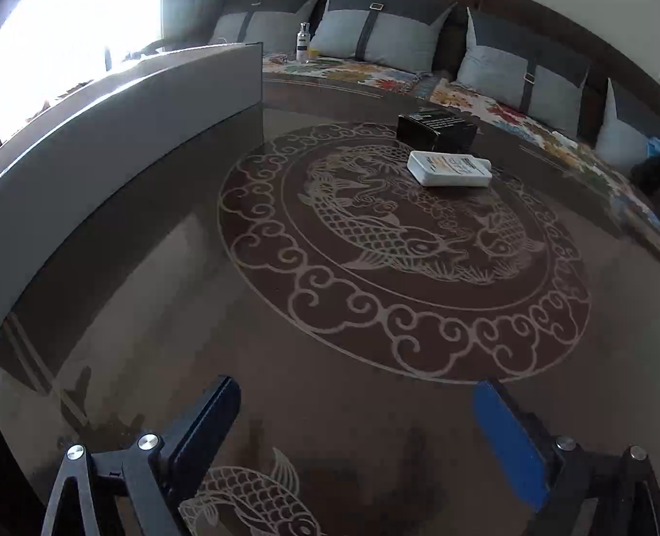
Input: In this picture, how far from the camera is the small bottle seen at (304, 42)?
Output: 0.895 metres
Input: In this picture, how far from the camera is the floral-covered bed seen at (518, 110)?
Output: 0.873 metres
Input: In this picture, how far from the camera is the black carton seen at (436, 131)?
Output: 0.283 metres
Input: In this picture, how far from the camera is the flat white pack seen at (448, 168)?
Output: 0.265 metres
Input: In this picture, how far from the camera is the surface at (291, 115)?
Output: 0.363 metres
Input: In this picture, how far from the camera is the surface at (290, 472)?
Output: 0.111 metres
